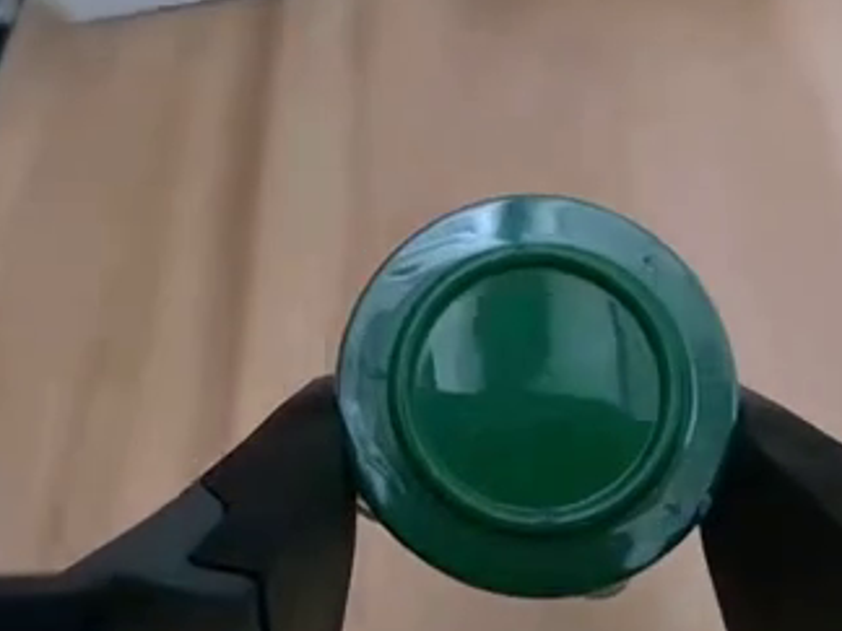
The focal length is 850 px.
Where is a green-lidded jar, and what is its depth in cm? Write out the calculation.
Position in the image: (539, 380)
Endpoints: (472, 582), (597, 207)
Size in pixels = √((597 - 472)² + (582 - 207)²) = 395 px
Real size ≈ 4.1 cm
Distance = focal length × real size / size in pixels = 850 × 4.1 / 395 = 8.8 cm
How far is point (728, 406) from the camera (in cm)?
8.5
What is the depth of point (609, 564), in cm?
8.3
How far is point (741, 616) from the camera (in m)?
0.09
